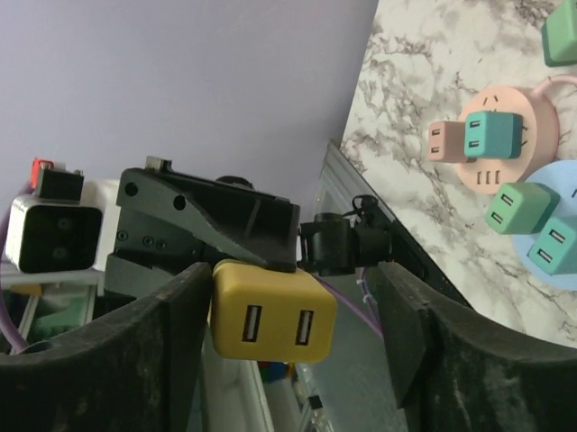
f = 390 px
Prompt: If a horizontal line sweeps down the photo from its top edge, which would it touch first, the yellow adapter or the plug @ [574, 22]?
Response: the plug

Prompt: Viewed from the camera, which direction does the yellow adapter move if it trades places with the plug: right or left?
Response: right

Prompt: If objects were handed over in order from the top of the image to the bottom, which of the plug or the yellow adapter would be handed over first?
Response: the plug

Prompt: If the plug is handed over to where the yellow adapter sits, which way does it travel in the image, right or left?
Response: left

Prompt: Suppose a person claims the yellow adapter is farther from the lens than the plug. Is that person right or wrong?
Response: wrong

